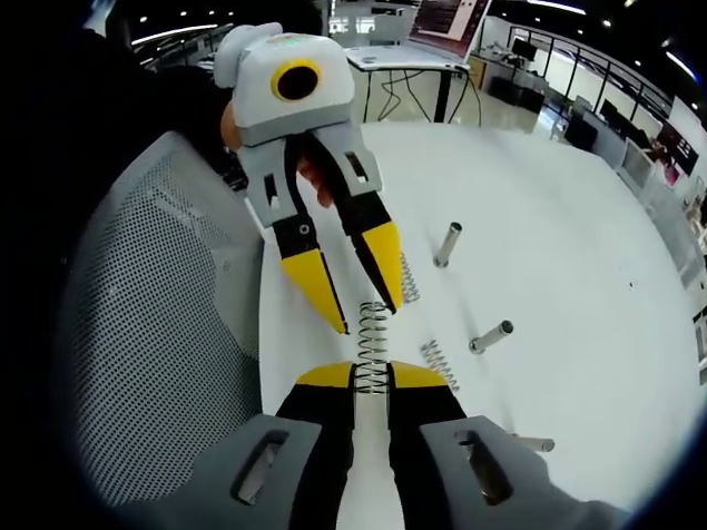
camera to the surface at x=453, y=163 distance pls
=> Approx. 13.9 inches
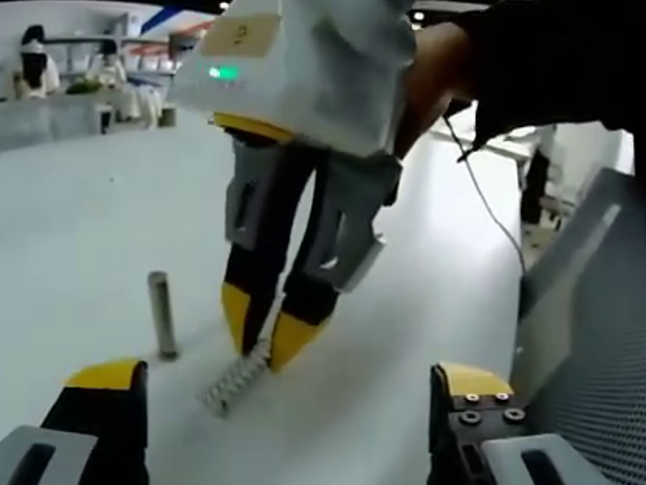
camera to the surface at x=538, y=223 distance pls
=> Approx. 123.3 inches
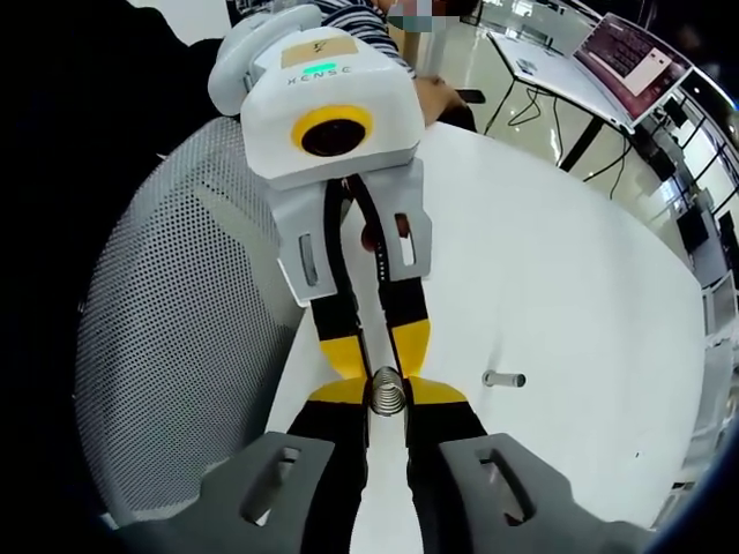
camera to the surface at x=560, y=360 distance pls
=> Approx. 8.2 inches
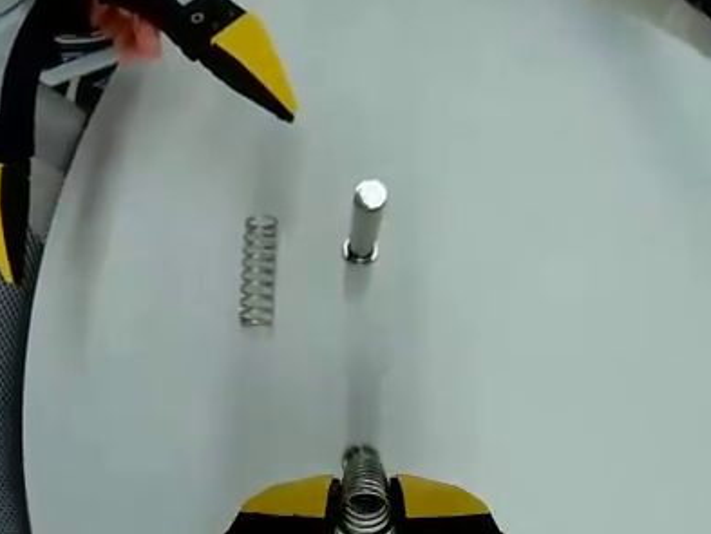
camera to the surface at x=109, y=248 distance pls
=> Approx. 7.1 inches
